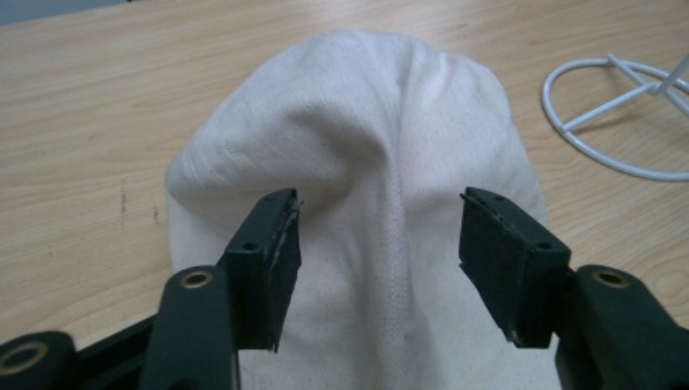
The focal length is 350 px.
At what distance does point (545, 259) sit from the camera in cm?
7.0

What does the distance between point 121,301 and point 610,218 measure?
1.002 feet

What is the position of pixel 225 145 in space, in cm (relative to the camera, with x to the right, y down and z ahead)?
(-4.6, -1.9, 13.4)

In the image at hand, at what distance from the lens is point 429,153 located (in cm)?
14.9

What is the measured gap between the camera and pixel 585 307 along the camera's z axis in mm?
61

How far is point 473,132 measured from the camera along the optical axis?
0.512 feet

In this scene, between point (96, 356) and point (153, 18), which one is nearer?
point (96, 356)

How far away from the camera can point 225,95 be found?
30.1 cm

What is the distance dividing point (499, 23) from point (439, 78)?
242mm

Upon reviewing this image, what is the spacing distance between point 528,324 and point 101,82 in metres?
0.373

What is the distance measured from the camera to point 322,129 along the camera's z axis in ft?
0.411

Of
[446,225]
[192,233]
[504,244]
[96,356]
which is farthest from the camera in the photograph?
[192,233]

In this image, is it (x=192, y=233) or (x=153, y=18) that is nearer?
(x=192, y=233)

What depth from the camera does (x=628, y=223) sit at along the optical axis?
226 millimetres

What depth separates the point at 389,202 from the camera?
0.116 m

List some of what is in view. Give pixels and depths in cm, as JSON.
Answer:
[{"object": "cap", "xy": [358, 137], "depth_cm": 12.0}]

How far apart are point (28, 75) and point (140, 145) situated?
0.158 meters

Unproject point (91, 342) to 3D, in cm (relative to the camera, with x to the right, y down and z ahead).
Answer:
(-13.5, 7.8, 18.7)
